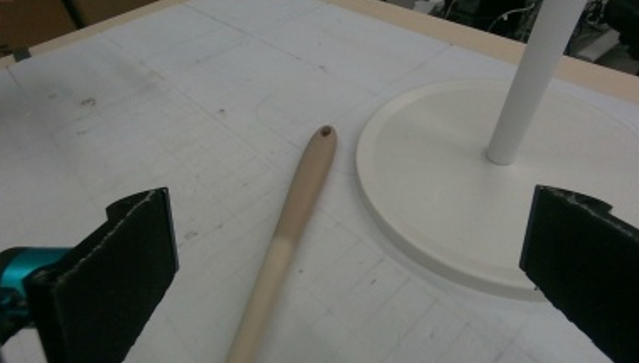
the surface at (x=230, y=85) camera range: 15 in
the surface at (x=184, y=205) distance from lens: 11 in
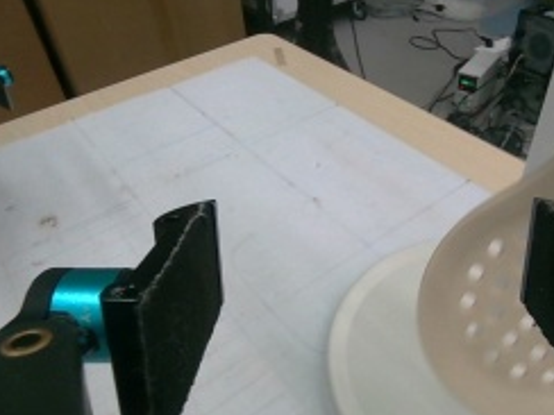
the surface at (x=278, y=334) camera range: 14 in
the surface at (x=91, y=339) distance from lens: 3 in
